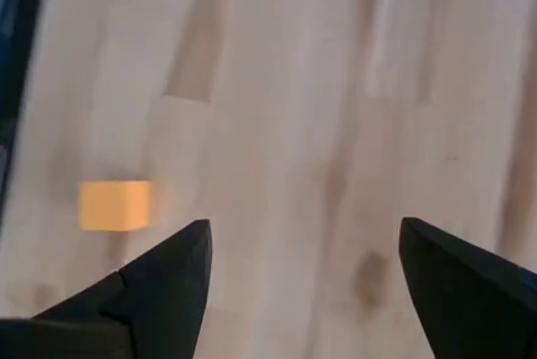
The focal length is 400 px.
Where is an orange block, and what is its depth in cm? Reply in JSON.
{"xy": [113, 200], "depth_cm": 23.3}
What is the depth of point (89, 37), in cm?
27.2
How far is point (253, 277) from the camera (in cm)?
24.8
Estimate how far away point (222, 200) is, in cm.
25.3
